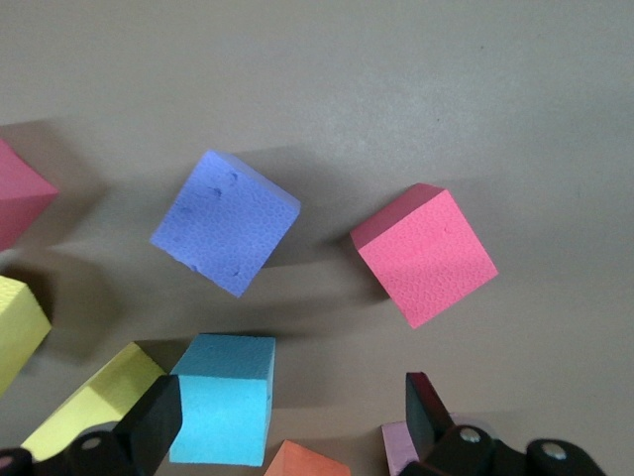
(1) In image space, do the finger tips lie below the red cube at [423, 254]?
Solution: Yes
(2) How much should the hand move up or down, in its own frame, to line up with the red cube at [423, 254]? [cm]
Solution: 4.5 centimetres up
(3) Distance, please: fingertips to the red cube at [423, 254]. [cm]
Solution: Around 10.1 centimetres
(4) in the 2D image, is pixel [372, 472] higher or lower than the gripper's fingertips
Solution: Lower
